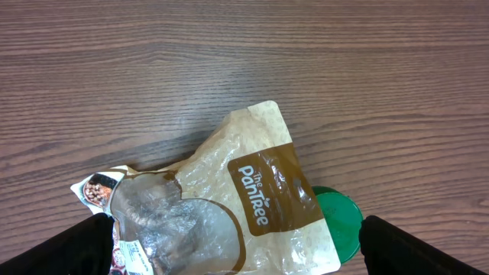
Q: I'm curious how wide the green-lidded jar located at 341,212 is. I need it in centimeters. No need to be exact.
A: 3 cm
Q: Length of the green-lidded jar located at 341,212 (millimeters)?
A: 58 mm
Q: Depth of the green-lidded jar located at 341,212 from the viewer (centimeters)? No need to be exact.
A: 21 cm
